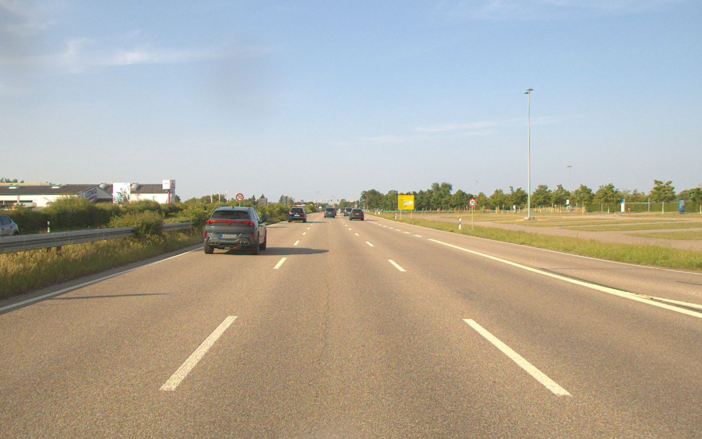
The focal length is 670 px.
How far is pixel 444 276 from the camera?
52.3 feet

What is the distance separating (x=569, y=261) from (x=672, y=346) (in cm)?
1421

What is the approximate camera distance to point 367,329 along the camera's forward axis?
874 centimetres

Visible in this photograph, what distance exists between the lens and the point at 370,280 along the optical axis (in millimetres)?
14948

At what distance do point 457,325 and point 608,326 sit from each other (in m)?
2.08

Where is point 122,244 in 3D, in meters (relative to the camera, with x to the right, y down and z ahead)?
(-7.35, 0.77, 21.40)

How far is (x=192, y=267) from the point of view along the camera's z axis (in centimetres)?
1777

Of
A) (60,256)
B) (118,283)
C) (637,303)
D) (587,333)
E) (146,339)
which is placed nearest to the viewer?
(146,339)

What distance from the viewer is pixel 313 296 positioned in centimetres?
1207

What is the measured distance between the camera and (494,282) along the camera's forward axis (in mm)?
14842

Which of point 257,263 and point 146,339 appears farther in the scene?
point 257,263

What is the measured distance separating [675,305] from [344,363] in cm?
710

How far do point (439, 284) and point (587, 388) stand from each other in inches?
336

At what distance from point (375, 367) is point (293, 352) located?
109 cm

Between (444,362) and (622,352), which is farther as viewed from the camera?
(622,352)

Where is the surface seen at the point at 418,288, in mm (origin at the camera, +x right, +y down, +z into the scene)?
(1364, 1329, 13447)

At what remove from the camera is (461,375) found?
6236mm

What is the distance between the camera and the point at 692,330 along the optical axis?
8807 millimetres

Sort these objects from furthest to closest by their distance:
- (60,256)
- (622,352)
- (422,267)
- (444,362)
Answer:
(422,267) > (60,256) > (622,352) > (444,362)

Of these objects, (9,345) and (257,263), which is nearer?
(9,345)

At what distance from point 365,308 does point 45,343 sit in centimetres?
477

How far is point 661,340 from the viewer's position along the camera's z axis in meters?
8.12

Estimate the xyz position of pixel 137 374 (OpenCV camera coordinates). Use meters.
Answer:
(-2.01, 1.38, 6.27)
